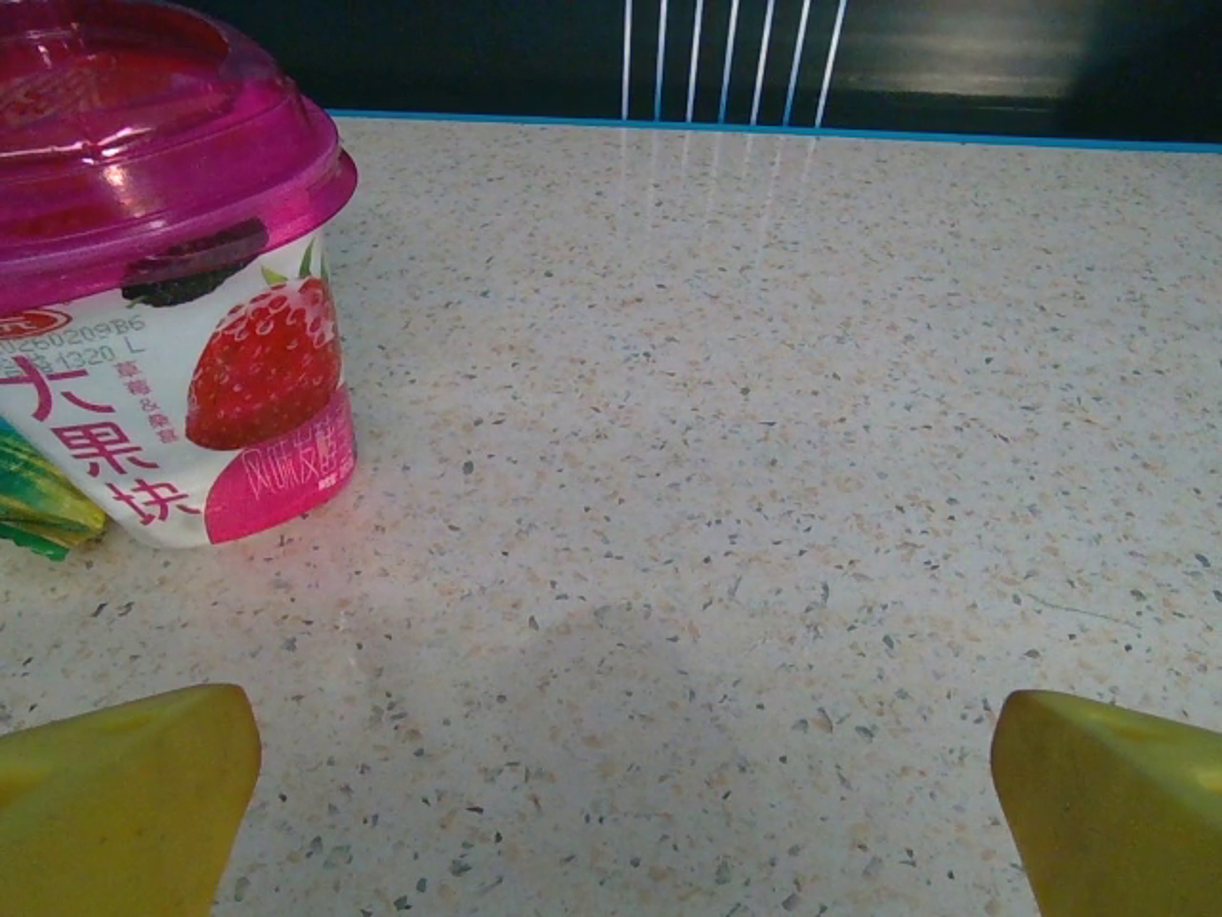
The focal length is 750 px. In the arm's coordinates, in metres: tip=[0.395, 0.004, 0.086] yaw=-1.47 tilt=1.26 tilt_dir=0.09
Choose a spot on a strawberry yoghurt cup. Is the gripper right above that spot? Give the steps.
Strawberry yoghurt cup: pixel (172, 306)
Spot straight below the gripper: (604, 898)
Error right in the image ≈ -0.087 m
Error up in the image ≈ 0.078 m
Image right, in the arm's axes = (cos(yaw), sin(yaw)) = (cos(-1.47), sin(-1.47)) = (0.101, -0.995)
Image up, in the arm's axes = (-sin(yaw), cos(yaw)) = (0.995, 0.101)
Move = error right × image right + error up × image up = -0.087 × (0.101, -0.995) + 0.078 × (0.995, 0.101) = (0.069, 0.094) m
New position = tip + move = (0.395, 0.004) + (0.069, 0.094) = (0.464, 0.098) m
Distance to move = √(0.069² + 0.094²) = 0.117 m
Lined up (within 0.02 m)? 0.117 ≥ 0.02, so no
